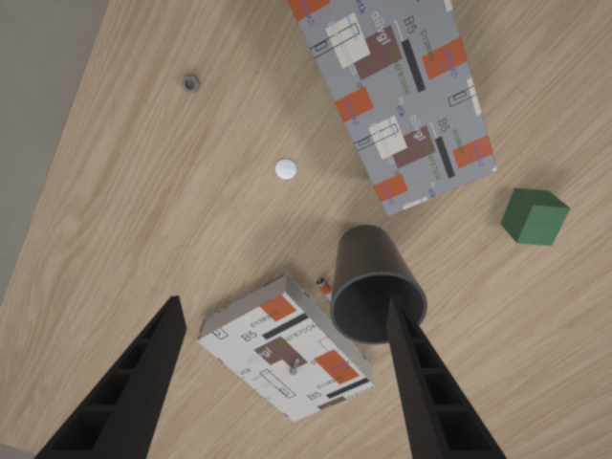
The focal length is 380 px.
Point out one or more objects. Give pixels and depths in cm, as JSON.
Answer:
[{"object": "box", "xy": [401, 93], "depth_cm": 24.7}, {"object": "nut", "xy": [187, 87], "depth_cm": 31.3}, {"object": "battery", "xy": [324, 288], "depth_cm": 41.2}, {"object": "block", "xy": [534, 216], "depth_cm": 33.5}, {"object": "cup", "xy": [372, 293], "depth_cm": 38.0}, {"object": "coin", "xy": [286, 168], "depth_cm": 35.1}]

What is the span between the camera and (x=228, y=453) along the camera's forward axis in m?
0.60

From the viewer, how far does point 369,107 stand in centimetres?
25.2

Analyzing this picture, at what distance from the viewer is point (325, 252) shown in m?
0.40

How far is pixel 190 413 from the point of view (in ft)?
1.80

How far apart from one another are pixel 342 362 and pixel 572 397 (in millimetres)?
338

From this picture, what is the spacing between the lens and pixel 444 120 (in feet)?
0.84

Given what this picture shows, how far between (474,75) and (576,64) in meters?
0.08

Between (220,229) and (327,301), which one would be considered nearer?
(220,229)

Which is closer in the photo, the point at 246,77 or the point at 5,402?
the point at 246,77

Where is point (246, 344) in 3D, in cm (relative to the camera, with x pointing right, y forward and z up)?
(-6.7, 42.5, -12.9)

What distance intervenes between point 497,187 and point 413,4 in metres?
0.20

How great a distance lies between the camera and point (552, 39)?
0.968ft

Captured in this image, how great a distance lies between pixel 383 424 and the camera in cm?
55.4

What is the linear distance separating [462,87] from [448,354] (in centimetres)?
34.9

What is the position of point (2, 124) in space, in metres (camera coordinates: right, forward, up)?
(-0.899, 1.123, 0.310)

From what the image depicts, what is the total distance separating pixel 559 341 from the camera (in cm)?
46.3

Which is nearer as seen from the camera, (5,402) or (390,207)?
(390,207)
